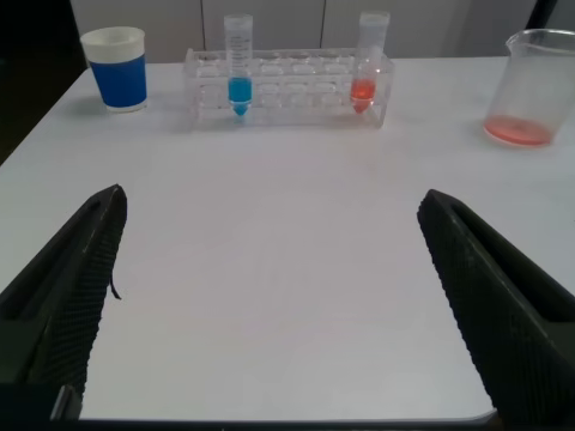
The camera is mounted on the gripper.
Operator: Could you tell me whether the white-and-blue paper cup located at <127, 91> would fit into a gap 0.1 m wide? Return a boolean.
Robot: True
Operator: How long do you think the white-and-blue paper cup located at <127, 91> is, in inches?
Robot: 4.2 in.
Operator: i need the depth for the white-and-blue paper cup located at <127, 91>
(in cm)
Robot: 49.7 cm.
